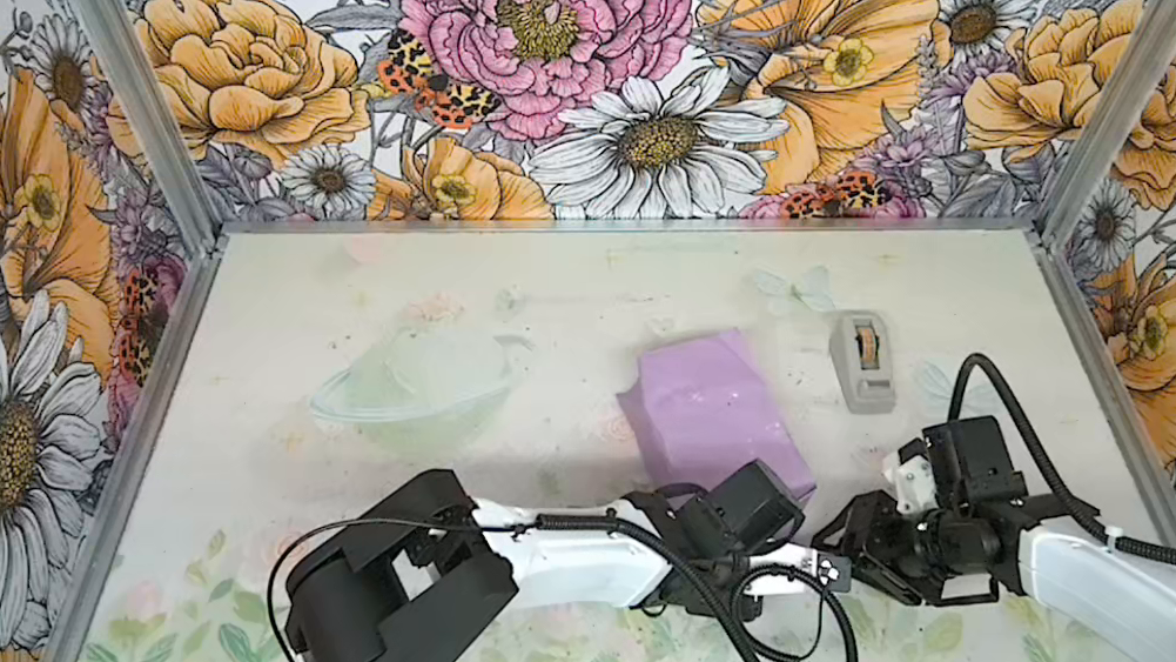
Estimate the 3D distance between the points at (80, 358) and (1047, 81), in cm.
119.4
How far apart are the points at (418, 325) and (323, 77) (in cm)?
33.0
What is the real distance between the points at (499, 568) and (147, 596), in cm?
58.8
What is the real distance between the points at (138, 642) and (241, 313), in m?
0.427
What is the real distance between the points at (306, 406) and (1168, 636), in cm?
86.4
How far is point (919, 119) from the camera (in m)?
1.168
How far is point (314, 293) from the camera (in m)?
1.180
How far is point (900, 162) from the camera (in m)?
1.219
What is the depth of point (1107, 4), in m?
1.040
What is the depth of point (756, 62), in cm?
109.9
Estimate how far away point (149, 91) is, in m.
1.093
